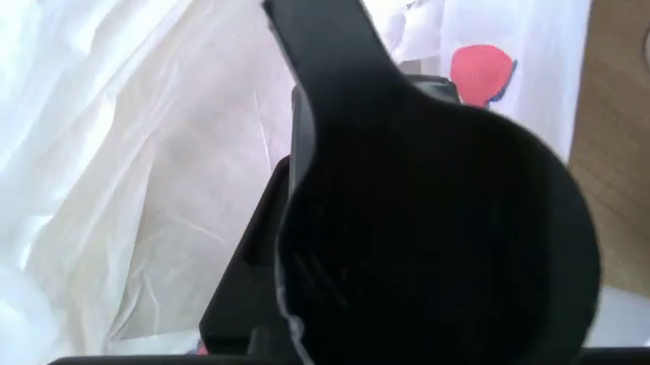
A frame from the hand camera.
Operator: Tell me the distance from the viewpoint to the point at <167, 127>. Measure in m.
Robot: Approximately 0.211 m
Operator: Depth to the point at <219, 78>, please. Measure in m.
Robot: Approximately 0.213 m
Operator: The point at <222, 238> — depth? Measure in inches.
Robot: Approximately 7.9 in
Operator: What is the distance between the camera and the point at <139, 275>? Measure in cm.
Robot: Approximately 19.5 cm
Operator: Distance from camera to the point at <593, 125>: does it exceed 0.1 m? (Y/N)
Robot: Y
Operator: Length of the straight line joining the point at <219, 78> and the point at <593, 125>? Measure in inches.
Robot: Approximately 9.1 in
